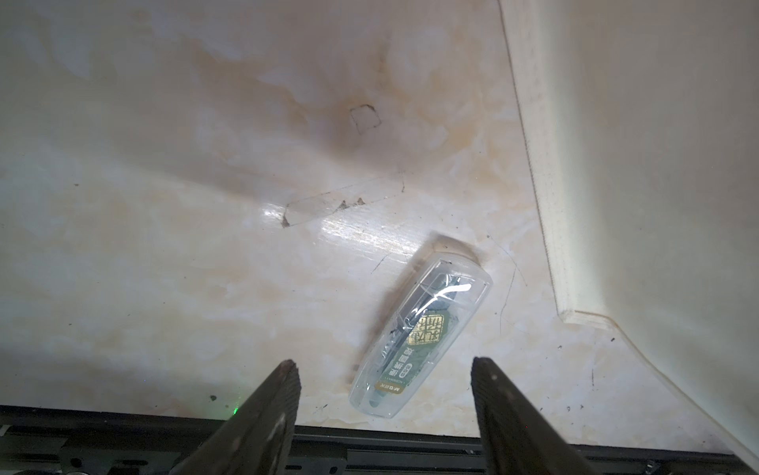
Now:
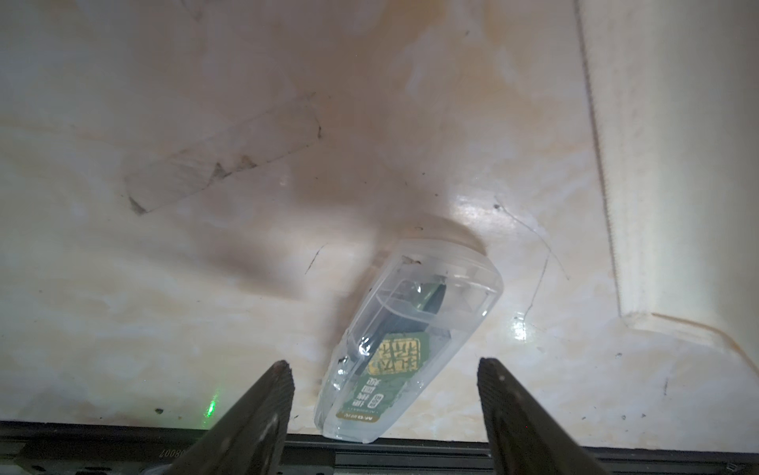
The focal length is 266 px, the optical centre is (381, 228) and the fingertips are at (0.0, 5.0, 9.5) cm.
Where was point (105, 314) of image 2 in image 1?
[221, 298]
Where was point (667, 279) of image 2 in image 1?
[579, 285]
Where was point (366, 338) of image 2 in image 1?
[409, 317]
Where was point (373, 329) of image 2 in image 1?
[417, 307]
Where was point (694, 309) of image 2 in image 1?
[596, 306]
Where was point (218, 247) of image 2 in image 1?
[322, 252]
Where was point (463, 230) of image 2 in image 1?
[469, 250]
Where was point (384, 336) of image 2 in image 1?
[423, 312]
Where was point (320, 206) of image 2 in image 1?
[392, 229]
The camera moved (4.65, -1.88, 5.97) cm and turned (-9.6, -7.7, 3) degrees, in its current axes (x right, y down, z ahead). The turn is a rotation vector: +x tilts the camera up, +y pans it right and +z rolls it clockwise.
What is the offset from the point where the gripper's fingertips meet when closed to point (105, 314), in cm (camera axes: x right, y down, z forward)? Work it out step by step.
In image 1: (221, 298)
Lens distortion: small
Corrected for the turn = (221, 298) rotated by (9.6, 7.7, -3) degrees = (273, 255)
Shift in x = 273 − 105 = 168 px
Pixels from centre = 273 − 381 = -108 px
Depth = (focal length × move right − pixels from centre × move ahead) / shift = (266 × 4.65 − (-108) × 5.97) / 168 = (1236.9 − (-644.76)) / 168 = 1881.66 / 168 = 11.2 cm
Right of the camera ≈ -11.7 cm
Down from the camera ≈ 3.4 cm
Offset = (right, down, depth) − fingertips = (-11.7, 3.4, 11.2) − (0.0, 5.0, 9.5) = (-11.7, -1.6, 1.7) cm
Between the fingers? no
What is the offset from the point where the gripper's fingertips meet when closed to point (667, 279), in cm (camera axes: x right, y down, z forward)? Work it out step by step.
In image 1: (579, 285)
Lens distortion: small
Corrected for the turn = (579, 285) rotated by (9.6, 7.7, -3) degrees = (638, 231)
Shift in y = 231 − 279 = -48 px
Pixels from centre = 231 − 228 = 3 px
Depth = (focal length × move down − pixels from centre × move ahead) / shift = (266 × (-1.88) − 3 × 5.97) / (-48) = (-500.08 − 17.91) / (-48) = -517.99 / (-48) = 10.8 cm
Right of the camera = (x − centre x) × depth / focal length = (667 − 381) × 10.8 / 266 = 11.6 cm
Down from the camera = (y − centre y) × depth / focal length = (279 − 228) × 10.8 / 266 = 2.1 cm
Offset = (right, down, depth) − fingertips = (11.6, 2.1, 10.8) − (0.0, 5.0, 9.5) = (11.6, -2.9, 1.3) cm
Between the fingers? no
